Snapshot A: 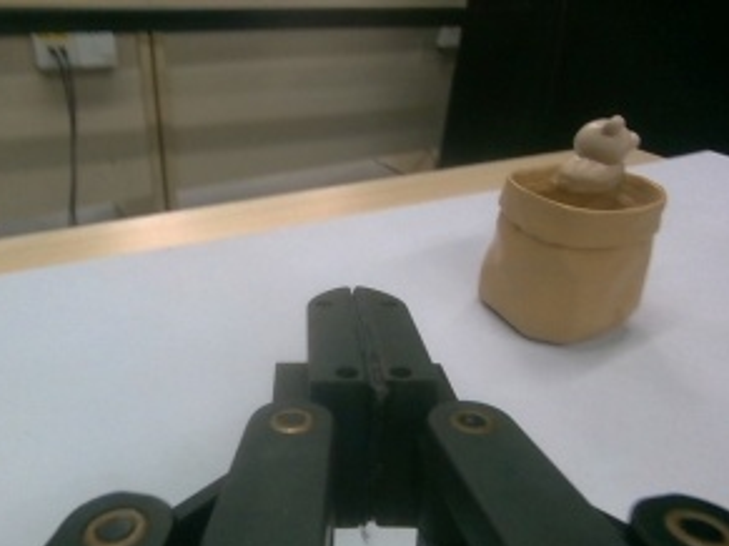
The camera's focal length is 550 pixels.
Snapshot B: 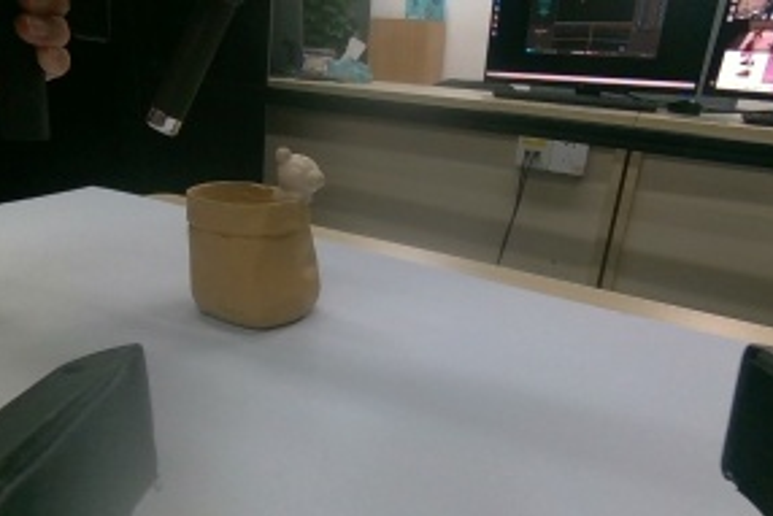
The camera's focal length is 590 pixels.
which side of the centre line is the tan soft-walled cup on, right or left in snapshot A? Right.
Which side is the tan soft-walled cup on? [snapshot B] Left.
